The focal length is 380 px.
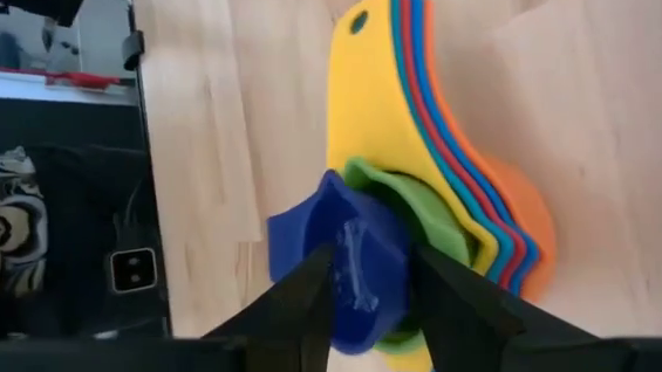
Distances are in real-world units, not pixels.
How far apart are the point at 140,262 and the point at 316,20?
31.9cm

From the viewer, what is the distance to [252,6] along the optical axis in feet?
0.958

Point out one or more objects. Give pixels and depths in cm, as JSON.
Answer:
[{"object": "green cup", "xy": [431, 219], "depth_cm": 10.9}]

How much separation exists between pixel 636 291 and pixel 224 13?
1.078ft

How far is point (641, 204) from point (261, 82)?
0.791ft

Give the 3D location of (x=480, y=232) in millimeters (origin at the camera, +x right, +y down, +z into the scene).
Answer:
(43, 13, 108)

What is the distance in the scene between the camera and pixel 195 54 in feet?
1.170

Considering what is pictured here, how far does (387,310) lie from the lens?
10.1cm

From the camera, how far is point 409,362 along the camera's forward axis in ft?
0.405

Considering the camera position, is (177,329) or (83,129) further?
(83,129)

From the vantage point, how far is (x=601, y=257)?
0.143 m

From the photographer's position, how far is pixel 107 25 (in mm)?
2861

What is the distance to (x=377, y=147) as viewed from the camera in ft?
0.434

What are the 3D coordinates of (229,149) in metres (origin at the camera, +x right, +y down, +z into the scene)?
(-0.086, -0.031, 0.324)

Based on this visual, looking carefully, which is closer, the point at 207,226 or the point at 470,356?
the point at 470,356

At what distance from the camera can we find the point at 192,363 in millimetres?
35

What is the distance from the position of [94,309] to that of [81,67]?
3632 mm
